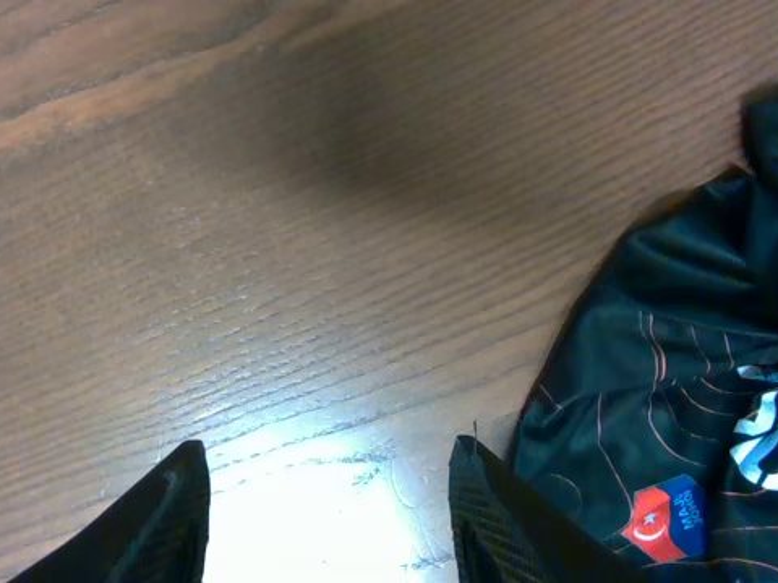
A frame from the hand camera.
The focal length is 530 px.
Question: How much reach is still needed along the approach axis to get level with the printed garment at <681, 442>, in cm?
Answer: 10.2 cm

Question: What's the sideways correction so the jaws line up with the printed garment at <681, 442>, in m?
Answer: 0.149 m to the right

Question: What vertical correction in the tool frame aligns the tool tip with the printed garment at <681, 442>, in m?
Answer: 0.079 m down

